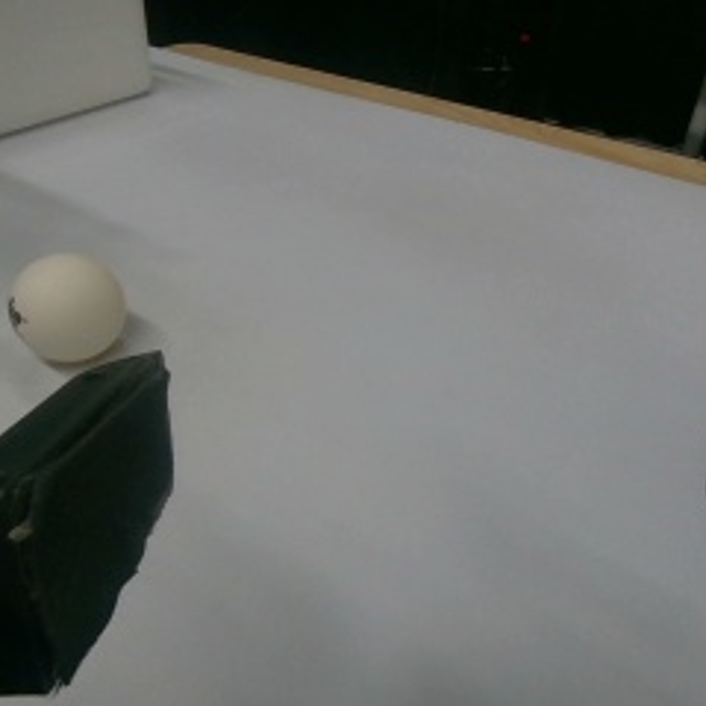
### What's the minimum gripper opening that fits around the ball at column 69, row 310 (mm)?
Somewhere near 39 mm.

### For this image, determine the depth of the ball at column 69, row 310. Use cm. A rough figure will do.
The ball at column 69, row 310 sits about 22 cm away.

